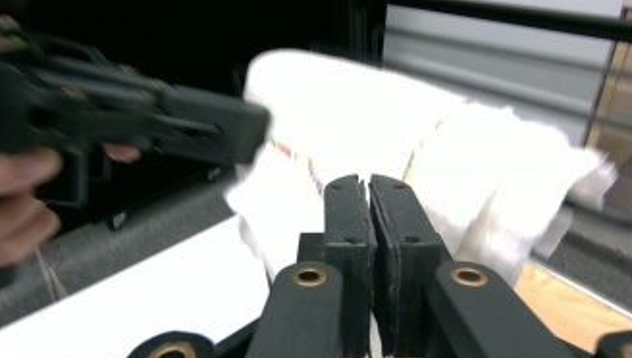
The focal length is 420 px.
Q1. In terms of depth, which comes first from the camera: point (342, 189) or point (114, 81)?
A1. It's point (342, 189).

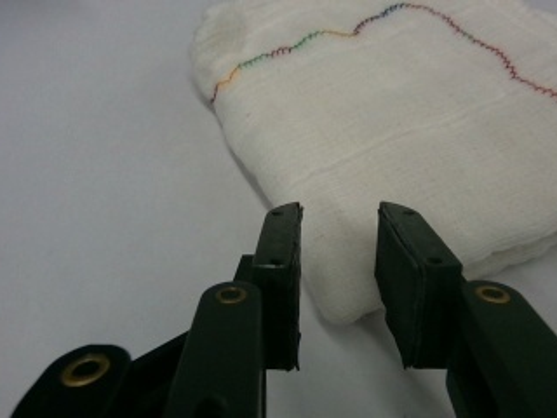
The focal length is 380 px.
Q2. In terms of depth, which comes first from the camera: the cloth at pixel (425, 112) or point (105, 82)?
A2. It's the cloth at pixel (425, 112).

